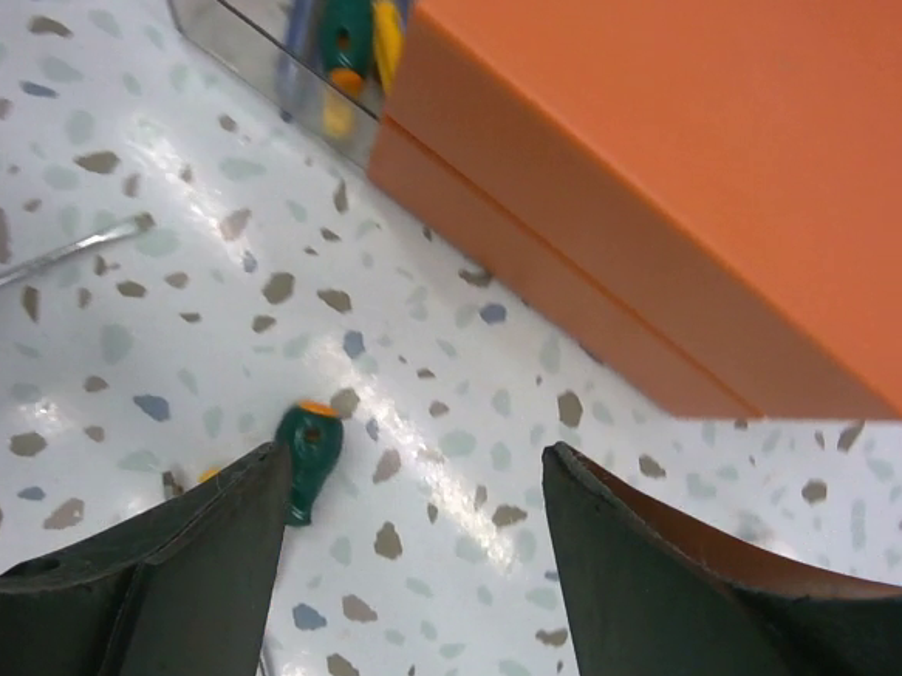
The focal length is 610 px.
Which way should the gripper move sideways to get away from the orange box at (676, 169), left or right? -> left
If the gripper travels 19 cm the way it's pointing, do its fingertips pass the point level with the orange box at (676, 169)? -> yes
